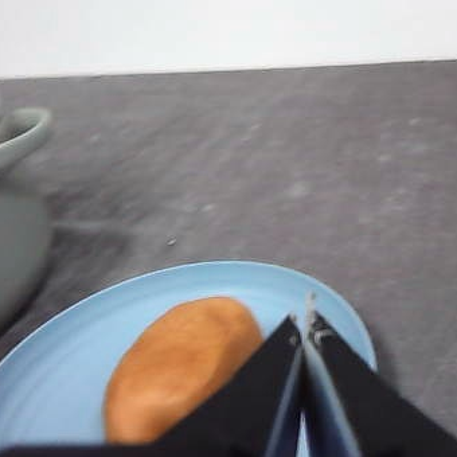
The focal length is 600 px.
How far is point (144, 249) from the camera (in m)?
0.454
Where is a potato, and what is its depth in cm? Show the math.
Position in the image: (180, 367)
Edges: (103, 423), (246, 307)
Size in pixels = √((246 - 103)² + (423 - 307)²) = 184 px
Real size ≈ 8.2 cm
Distance from the camera = focal length · real size / size in pixels = 600 · 8.2 / 184 = 26.7 cm
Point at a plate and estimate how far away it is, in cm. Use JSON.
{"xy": [54, 377], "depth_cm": 33.1}
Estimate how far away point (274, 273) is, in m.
0.366
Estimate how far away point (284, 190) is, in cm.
50.9
